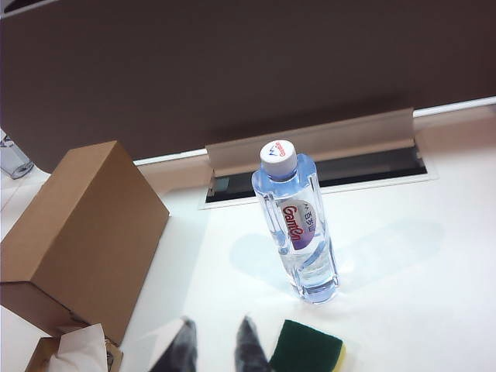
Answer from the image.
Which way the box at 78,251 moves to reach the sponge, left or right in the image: right.
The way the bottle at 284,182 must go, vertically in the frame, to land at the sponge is down.
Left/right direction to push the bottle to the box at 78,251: left.
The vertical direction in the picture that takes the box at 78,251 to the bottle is up.
